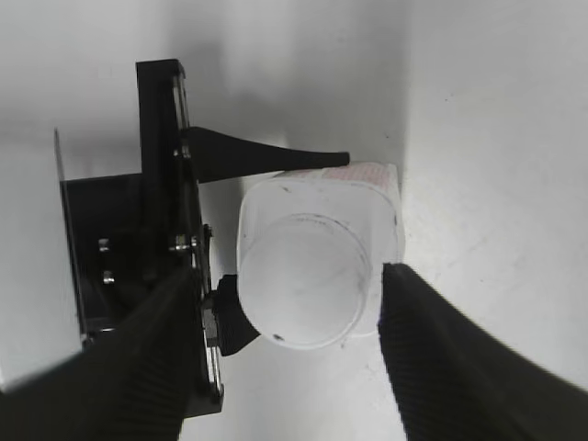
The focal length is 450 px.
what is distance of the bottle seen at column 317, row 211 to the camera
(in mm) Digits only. 139
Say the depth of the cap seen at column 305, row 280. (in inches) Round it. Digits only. 5
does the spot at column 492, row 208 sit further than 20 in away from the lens no
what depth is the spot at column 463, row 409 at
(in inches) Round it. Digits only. 3
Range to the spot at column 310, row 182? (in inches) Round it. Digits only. 6
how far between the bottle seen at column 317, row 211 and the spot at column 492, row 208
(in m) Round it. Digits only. 0.12
